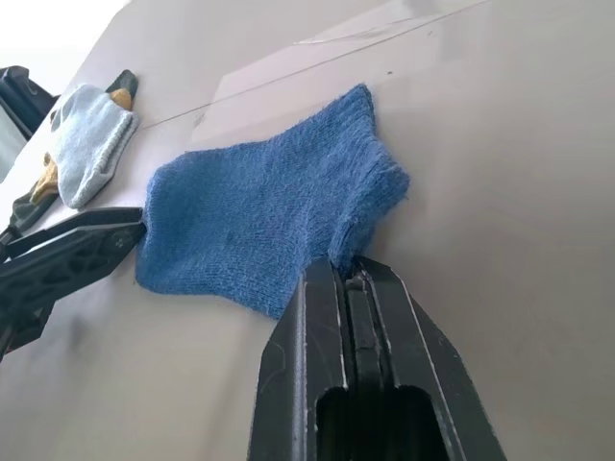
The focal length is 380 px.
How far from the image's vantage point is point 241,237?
142mm

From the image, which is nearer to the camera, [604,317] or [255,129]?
[604,317]

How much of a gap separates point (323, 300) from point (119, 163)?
287 millimetres

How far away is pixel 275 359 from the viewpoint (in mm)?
62

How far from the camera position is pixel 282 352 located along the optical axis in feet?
0.206

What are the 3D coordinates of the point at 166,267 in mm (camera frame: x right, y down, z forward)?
(-58, 16, 162)

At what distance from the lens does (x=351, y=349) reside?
2.49 inches

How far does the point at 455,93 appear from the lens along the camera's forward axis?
5.19 inches

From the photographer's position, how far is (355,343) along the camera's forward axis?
0.064 m

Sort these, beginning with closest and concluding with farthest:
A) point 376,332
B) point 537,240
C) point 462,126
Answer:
1. point 376,332
2. point 537,240
3. point 462,126

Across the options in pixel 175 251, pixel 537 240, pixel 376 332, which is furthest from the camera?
pixel 175 251

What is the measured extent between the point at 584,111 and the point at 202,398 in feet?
0.484

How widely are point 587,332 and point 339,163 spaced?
0.263 ft

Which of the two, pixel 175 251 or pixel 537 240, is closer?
pixel 537 240

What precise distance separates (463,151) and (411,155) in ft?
0.056

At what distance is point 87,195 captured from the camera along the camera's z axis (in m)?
0.292

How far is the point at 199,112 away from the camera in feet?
0.853

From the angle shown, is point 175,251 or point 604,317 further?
point 175,251

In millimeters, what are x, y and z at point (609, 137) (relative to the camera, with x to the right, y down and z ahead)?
(79, -24, 96)

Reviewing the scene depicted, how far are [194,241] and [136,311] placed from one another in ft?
0.184

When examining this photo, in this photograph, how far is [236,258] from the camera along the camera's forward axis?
13.7cm

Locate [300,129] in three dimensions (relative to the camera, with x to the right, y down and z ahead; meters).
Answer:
(-0.001, -0.040, 0.149)

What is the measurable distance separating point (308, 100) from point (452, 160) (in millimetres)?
93
